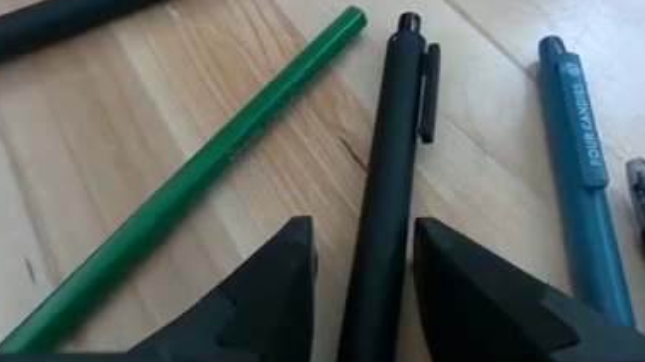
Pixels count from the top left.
how far is the hand from the black pen at (382, 201) at the finger tips
Round it. Answer: approx. 1 centimetre
